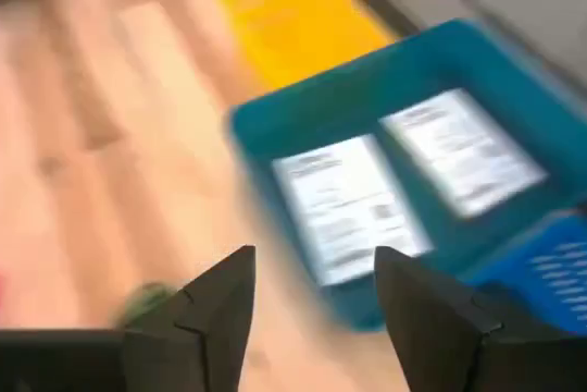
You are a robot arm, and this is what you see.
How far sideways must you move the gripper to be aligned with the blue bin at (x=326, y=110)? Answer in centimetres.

I'd say 2.9 cm right.

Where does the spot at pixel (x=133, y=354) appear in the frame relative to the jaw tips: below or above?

The spot at pixel (x=133, y=354) appears below the jaw tips in the frame.

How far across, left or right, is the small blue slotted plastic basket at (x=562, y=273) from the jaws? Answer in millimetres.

Approximately 197 mm right.

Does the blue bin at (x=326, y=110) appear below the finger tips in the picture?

No.

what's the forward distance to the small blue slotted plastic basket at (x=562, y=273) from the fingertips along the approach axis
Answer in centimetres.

That'd be 12.8 cm.

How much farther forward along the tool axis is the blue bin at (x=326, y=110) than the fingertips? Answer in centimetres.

Around 23.3 cm forward.

